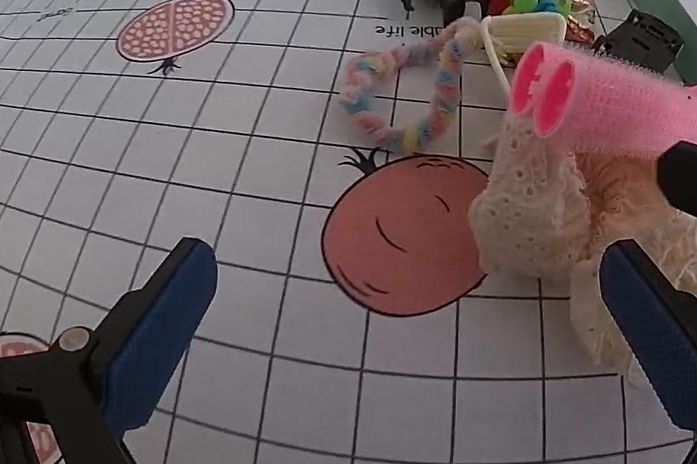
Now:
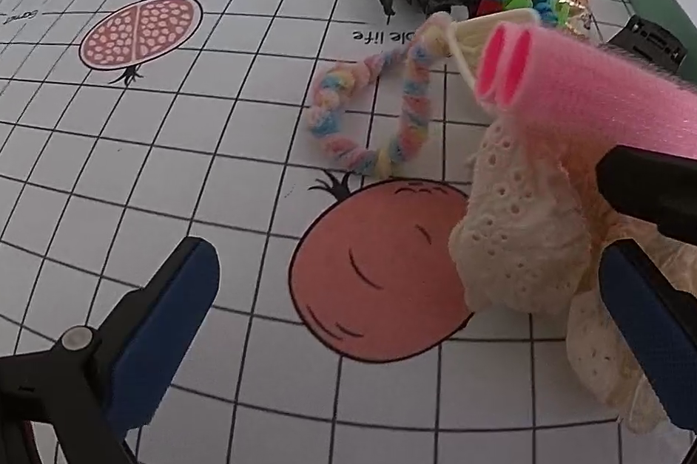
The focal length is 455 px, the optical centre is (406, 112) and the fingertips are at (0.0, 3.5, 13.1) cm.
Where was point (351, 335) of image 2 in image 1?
[378, 292]
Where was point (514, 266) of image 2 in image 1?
[525, 239]
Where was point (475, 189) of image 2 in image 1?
[495, 169]
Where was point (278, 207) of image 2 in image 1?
[311, 181]
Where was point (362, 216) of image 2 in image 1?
[387, 188]
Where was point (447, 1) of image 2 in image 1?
out of view
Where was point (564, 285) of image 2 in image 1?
[567, 256]
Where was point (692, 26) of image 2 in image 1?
[690, 20]
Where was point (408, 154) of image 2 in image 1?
[435, 135]
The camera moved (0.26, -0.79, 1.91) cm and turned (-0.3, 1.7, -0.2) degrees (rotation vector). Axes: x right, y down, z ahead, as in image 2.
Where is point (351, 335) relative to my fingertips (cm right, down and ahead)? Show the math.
Match in image 1: (378, 292)
Lens distortion: too large to triangulate
Estimated depth ≈ 12.4 cm
Right of the camera ≈ -1.6 cm
Down from the camera ≈ 6.7 cm
Offset = (right, down, depth) - fingertips = (-1.6, 6.7, 12.4) - (0.0, 3.5, 13.1) = (-1.6, 3.2, -0.7) cm
Is that point where the fingertips would close? no
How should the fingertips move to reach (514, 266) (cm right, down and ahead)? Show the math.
Match in image 1: (525, 239)
Lens distortion: too large to triangulate
Estimated depth ≈ 11.2 cm
Right of the camera ≈ 2.8 cm
Down from the camera ≈ 4.0 cm
Offset = (right, down, depth) - fingertips = (2.8, 4.0, 11.2) - (0.0, 3.5, 13.1) = (2.8, 0.5, -1.9) cm
Is that point where the fingertips would close? maybe
